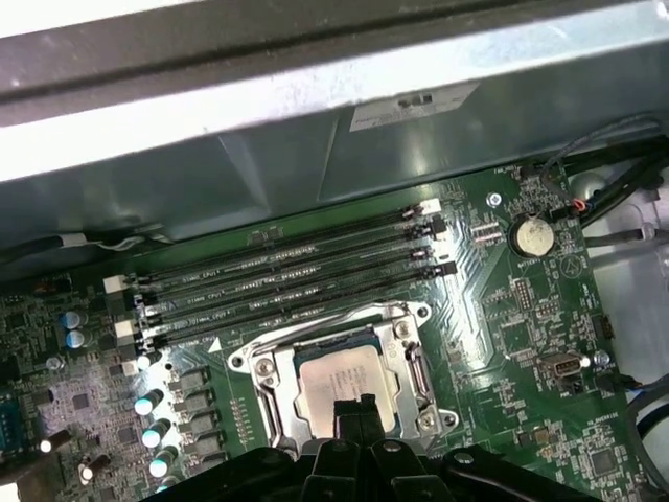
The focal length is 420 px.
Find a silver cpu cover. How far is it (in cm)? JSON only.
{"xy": [300, 370], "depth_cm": 19.6}
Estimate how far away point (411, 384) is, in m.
0.201
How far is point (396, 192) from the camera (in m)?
0.209
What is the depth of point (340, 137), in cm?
11.1
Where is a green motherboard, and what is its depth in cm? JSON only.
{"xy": [477, 246], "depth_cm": 21.4}
